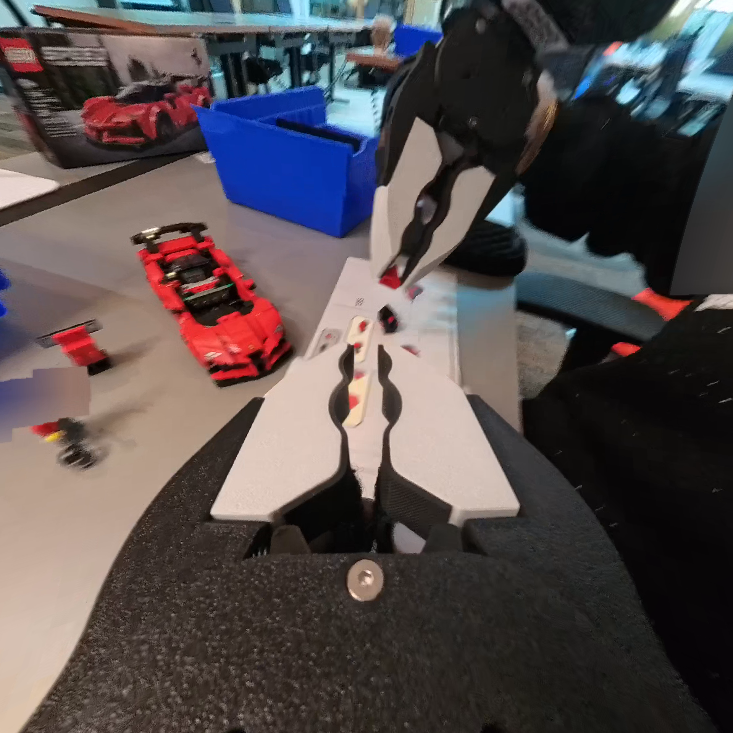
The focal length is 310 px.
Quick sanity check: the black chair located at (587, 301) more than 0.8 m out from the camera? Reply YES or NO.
NO

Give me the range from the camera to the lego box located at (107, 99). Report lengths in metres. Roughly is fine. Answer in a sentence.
The range from the camera to the lego box located at (107, 99) is 0.45 m.

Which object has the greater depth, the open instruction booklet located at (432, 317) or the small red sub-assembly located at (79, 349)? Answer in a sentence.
From the camera's viewpoint, the farther of the open instruction booklet located at (432, 317) and the small red sub-assembly located at (79, 349) is the open instruction booklet.

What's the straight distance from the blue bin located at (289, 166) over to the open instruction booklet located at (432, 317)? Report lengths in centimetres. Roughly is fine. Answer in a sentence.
Going straight from the blue bin located at (289, 166) to the open instruction booklet located at (432, 317) covers 24 cm.

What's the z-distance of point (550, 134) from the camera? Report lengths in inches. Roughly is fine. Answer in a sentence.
In this image, the depth of point (550, 134) is roughly 10 in.

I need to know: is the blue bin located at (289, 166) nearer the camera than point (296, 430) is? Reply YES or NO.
NO

